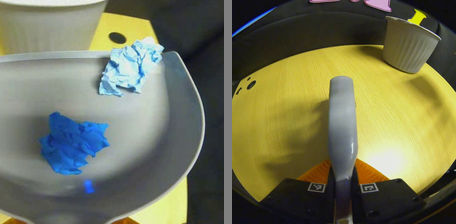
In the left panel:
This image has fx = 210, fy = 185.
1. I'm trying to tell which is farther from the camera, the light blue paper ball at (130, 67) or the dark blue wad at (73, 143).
the light blue paper ball
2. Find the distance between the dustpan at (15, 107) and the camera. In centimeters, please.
around 15.7 cm
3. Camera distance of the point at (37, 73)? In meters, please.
around 0.169 m
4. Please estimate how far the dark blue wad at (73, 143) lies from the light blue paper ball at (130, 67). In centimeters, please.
around 9.0 cm
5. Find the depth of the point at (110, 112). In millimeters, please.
around 173 mm
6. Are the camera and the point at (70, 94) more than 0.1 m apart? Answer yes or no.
yes
